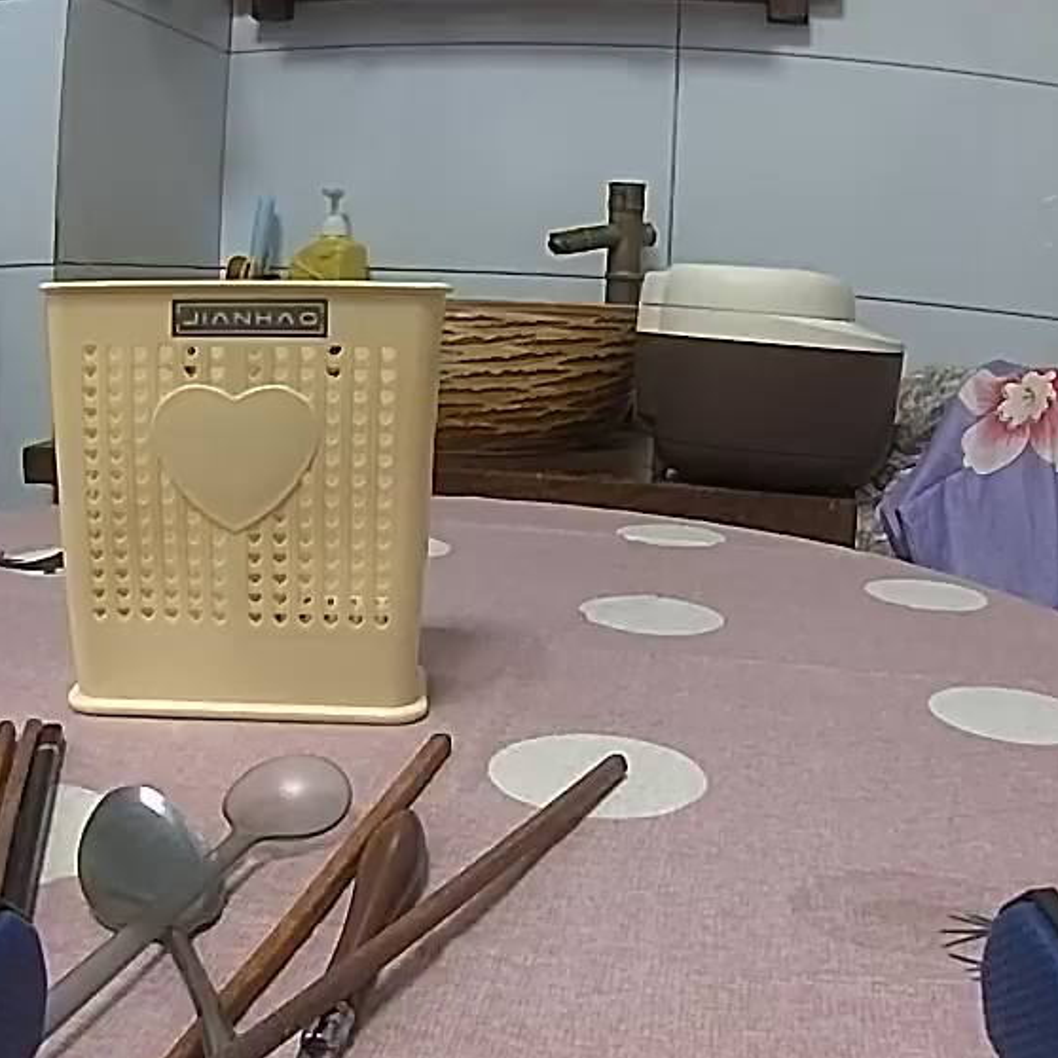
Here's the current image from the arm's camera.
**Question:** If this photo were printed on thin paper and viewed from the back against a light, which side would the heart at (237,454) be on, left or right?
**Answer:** Right.

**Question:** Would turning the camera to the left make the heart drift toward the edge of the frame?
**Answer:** No.

